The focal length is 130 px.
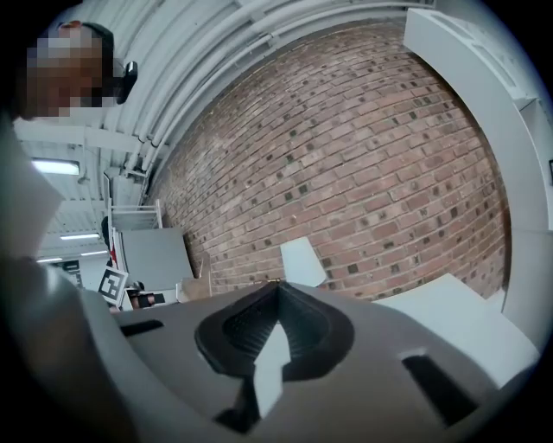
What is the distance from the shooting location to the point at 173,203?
121.5 centimetres

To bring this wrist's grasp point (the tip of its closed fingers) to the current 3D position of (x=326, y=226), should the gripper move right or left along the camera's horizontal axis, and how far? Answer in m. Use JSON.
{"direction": "right", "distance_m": 0.217}

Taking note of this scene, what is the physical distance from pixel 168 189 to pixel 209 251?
3.514 feet

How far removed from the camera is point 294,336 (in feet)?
0.256

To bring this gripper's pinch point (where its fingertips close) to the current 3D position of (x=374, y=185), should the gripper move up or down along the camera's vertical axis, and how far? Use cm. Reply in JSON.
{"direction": "up", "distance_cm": 18.5}

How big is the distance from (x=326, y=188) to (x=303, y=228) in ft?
0.690

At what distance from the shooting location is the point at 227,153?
80.5cm

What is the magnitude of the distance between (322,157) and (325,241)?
38.4 cm

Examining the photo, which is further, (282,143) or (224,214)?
(224,214)

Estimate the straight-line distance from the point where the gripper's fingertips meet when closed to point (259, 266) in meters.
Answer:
0.659

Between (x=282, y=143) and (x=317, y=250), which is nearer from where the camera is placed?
(x=317, y=250)

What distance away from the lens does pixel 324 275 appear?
450 millimetres

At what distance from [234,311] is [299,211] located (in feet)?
1.852

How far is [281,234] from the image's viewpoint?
651 mm

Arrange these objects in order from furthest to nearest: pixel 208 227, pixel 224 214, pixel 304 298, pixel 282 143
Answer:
pixel 208 227 → pixel 224 214 → pixel 282 143 → pixel 304 298

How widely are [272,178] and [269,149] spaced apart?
0.172 meters

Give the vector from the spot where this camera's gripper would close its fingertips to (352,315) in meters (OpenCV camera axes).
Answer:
(0.046, -0.002, -0.053)

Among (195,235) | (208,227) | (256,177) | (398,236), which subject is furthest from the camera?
(195,235)

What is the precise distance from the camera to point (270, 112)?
0.653 meters

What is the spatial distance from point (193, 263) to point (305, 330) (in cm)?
131.2

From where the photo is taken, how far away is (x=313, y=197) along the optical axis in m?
0.575

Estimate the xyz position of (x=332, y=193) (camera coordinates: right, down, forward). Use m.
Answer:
(0.233, -0.106, 0.537)

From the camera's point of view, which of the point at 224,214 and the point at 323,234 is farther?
the point at 224,214

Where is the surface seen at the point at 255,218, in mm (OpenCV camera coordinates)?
(-129, 4, 719)

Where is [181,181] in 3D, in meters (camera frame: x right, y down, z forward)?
(-0.967, -0.366, 1.110)

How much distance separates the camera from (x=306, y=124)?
0.568 meters

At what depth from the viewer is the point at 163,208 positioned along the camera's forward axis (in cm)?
137.0
